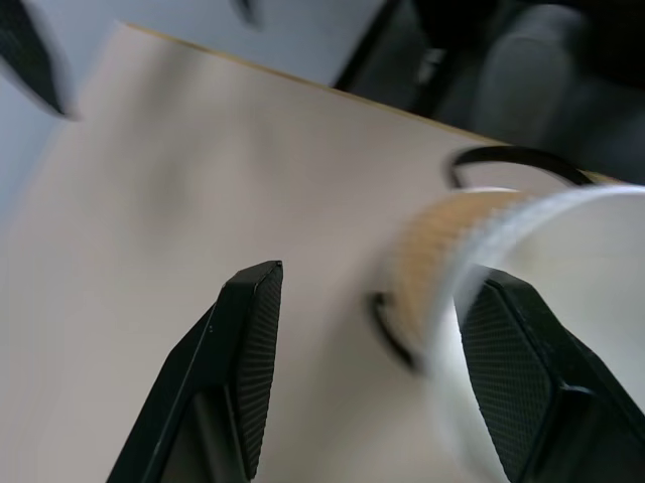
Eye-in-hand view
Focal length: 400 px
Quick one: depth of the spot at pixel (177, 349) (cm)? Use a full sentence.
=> Relative to the camera, the spot at pixel (177, 349) sits at a depth of 6.7 centimeters.
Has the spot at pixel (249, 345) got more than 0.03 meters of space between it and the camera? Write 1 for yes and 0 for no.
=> 1
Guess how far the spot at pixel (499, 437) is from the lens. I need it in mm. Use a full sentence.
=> Measured from the camera, the spot at pixel (499, 437) is 76 millimeters away.
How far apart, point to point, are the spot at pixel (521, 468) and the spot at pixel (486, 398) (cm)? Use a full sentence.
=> The actual distance between the spot at pixel (521, 468) and the spot at pixel (486, 398) is close to 1.6 centimeters.
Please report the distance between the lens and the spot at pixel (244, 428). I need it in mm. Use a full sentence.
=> Measured from the camera, the spot at pixel (244, 428) is 65 millimeters away.
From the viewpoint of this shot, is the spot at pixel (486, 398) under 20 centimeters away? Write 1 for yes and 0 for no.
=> 1
